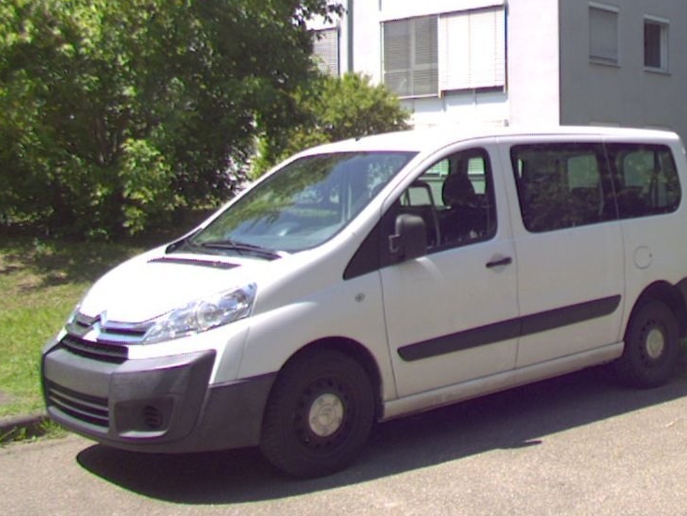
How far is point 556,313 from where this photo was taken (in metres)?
5.94

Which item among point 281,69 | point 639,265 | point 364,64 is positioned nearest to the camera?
point 639,265

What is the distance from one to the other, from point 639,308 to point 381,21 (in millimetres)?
20748

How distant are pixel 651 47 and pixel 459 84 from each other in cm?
673

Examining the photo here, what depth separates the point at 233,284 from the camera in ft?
15.8

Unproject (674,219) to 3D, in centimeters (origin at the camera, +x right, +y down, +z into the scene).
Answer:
(254, -27, 688)

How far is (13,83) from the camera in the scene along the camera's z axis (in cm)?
1334

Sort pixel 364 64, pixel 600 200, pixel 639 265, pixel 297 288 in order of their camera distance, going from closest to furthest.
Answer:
pixel 297 288 → pixel 639 265 → pixel 600 200 → pixel 364 64

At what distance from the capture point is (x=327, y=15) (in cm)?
1349

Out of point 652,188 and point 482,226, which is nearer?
point 482,226

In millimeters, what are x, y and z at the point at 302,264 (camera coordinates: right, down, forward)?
(-187, 28, 4938)

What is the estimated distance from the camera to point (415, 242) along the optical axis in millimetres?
5254

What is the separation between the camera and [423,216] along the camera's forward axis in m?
5.59

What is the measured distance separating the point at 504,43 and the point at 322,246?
64.7ft

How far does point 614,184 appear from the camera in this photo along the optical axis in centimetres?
650

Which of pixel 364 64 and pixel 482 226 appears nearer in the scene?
pixel 482 226

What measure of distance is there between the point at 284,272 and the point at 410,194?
3.30 feet

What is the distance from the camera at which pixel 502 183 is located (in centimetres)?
585

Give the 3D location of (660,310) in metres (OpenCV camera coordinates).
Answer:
(2.38, 0.40, 6.80)

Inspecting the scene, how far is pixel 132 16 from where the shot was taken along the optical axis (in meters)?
12.0

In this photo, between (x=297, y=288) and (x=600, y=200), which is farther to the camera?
(x=600, y=200)

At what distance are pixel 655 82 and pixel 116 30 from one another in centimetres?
1808

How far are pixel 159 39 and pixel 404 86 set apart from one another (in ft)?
46.3
